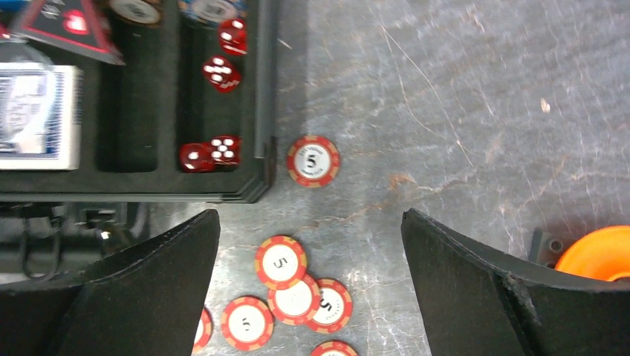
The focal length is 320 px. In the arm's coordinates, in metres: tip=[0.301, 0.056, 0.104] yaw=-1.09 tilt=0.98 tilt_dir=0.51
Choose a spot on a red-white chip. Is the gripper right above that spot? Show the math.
Red-white chip: at (281, 255)
Where the gripper would land: (317, 212)
Gap right in the image ≈ -0.027 m
Gap up in the image ≈ -0.032 m
Image right, in the arm's axes = (cos(yaw), sin(yaw)) = (cos(-1.09), sin(-1.09)) = (0.462, -0.887)
Image up, in the arm's axes = (-sin(yaw), cos(yaw)) = (0.887, 0.462)
Move = gap right × image right + gap up × image up = -0.027 × (0.462, -0.887) + (-0.032) × (0.887, 0.462) = (-0.041, 0.009) m
New position = tip + move = (0.301, 0.056) + (-0.041, 0.009) = (0.260, 0.065) m
Distance to move = √((-0.041)² + 0.009²) = 0.042 m
Lined up (within 0.02 m)? 0.042 ≥ 0.02, so no
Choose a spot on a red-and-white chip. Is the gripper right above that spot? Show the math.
Red-and-white chip: at (294, 302)
Where the gripper would land: (317, 212)
Gap right in the image ≈ -0.017 m
Gap up in the image ≈ -0.065 m
Image right, in the arm's axes = (cos(yaw), sin(yaw)) = (cos(-1.09), sin(-1.09)) = (0.462, -0.887)
Image up, in the arm's axes = (-sin(yaw), cos(yaw)) = (0.887, 0.462)
Move = gap right × image right + gap up × image up = -0.017 × (0.462, -0.887) + (-0.065) × (0.887, 0.462) = (-0.066, -0.015) m
New position = tip + move = (0.301, 0.056) + (-0.066, -0.015) = (0.235, 0.041) m
Distance to move = √((-0.066)² + (-0.015)²) = 0.068 m
Lined up (within 0.02 m)? 0.068 ≥ 0.02, so no
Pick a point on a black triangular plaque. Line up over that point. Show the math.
Black triangular plaque: at (64, 24)
Where the gripper would land: (317, 212)
Gap right in the image ≈ -0.151 m
Gap up in the image ≈ 0.115 m
Image right, in the arm's axes = (cos(yaw), sin(yaw)) = (cos(-1.09), sin(-1.09)) = (0.462, -0.887)
Image up, in the arm's axes = (-sin(yaw), cos(yaw)) = (0.887, 0.462)
Move = gap right × image right + gap up × image up = -0.151 × (0.462, -0.887) + 0.115 × (0.887, 0.462) = (0.032, 0.187) m
New position = tip + move = (0.301, 0.056) + (0.032, 0.187) = (0.333, 0.243) m
Distance to move = √(0.032² + 0.187²) = 0.190 m
Already lined up (within 0.02 m)? 0.190 ≥ 0.02, so no
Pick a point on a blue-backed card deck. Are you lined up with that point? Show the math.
Blue-backed card deck: at (40, 124)
Where the gripper would land: (317, 212)
Gap right in the image ≈ -0.168 m
Gap up in the image ≈ 0.055 m
Image right, in the arm's axes = (cos(yaw), sin(yaw)) = (cos(-1.09), sin(-1.09)) = (0.462, -0.887)
Image up, in the arm's axes = (-sin(yaw), cos(yaw)) = (0.887, 0.462)
Move = gap right × image right + gap up × image up = -0.168 × (0.462, -0.887) + 0.055 × (0.887, 0.462) = (-0.029, 0.174) m
New position = tip + move = (0.301, 0.056) + (-0.029, 0.174) = (0.272, 0.230) m
Distance to move = √((-0.029)² + 0.174²) = 0.176 m
Lined up (within 0.02 m)? 0.176 ≥ 0.02, so no
